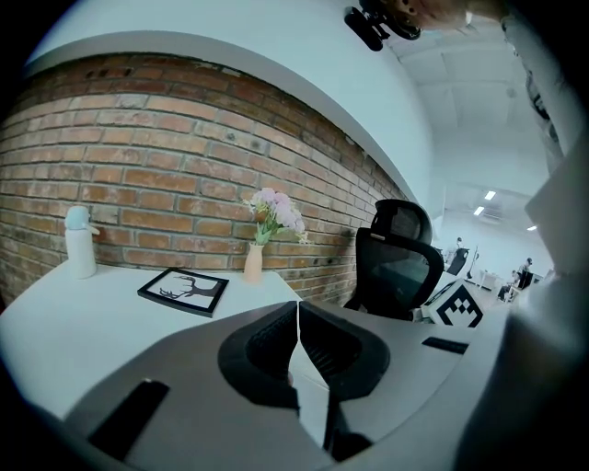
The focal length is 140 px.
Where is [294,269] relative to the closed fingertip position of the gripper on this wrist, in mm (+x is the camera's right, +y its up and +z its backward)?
(-13, -107, -504)

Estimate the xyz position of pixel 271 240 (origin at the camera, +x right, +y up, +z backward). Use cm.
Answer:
(-9.1, -2.3, -51.7)

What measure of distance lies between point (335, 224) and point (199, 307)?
2.110 ft

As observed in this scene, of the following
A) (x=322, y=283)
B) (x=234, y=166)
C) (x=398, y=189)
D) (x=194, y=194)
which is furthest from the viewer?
(x=398, y=189)

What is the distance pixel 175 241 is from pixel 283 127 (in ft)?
1.73

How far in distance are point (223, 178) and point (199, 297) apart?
33.6 cm

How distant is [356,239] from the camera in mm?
766

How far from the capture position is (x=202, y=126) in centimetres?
29.8

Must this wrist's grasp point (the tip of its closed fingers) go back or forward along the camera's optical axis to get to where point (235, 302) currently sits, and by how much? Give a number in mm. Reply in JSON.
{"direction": "forward", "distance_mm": 204}

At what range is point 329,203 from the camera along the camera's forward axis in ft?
2.10

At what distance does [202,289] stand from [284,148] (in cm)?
52.2

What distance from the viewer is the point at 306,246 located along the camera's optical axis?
61.9 cm

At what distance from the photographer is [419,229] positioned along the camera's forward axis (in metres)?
0.41

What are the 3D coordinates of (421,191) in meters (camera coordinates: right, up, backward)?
(1.316, 0.452, -1.137)

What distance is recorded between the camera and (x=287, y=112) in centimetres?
42.0

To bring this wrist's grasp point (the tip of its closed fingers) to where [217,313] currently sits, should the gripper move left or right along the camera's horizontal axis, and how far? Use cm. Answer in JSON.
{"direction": "left", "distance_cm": 18.1}

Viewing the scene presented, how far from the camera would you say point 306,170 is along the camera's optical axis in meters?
0.53

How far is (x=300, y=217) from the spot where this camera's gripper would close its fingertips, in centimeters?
32.4

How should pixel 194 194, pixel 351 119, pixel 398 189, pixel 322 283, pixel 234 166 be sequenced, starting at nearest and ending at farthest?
pixel 194 194, pixel 234 166, pixel 351 119, pixel 322 283, pixel 398 189

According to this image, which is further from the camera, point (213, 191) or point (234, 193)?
point (234, 193)

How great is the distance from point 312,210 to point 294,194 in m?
0.11

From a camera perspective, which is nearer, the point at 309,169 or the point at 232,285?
the point at 232,285

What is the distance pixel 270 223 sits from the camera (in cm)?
38.6

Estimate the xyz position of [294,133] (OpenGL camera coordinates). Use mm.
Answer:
(-7, 383, -459)

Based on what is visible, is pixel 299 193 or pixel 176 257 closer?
pixel 176 257

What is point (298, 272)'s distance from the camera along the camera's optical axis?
0.63m

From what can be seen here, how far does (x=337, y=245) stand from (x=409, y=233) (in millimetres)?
368
